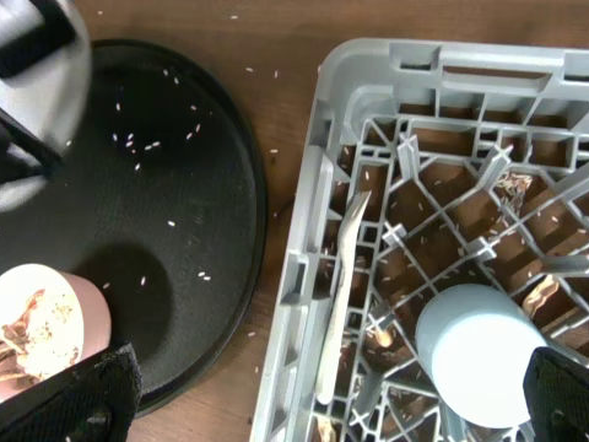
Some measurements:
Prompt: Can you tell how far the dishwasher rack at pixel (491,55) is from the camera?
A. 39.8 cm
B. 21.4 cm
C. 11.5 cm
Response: B

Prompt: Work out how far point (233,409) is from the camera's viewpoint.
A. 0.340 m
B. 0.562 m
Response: A

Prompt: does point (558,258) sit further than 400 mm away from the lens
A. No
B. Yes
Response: A

